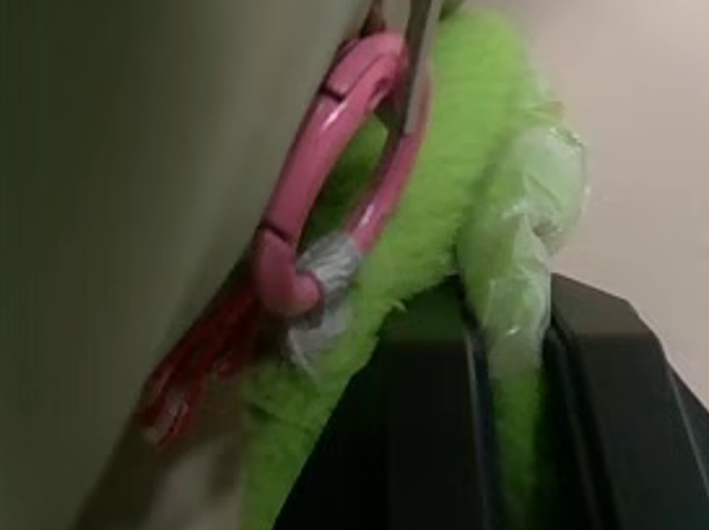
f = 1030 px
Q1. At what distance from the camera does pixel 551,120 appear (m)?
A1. Roughly 0.093 metres

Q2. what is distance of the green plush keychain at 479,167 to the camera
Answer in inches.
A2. Roughly 3.4 inches

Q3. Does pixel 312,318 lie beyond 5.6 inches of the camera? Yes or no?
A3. No

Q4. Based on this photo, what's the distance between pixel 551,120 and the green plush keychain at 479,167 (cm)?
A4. Roughly 1.0 centimetres

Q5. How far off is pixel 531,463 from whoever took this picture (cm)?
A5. Roughly 7.4 centimetres

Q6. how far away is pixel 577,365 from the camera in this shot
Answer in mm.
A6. Roughly 75 millimetres

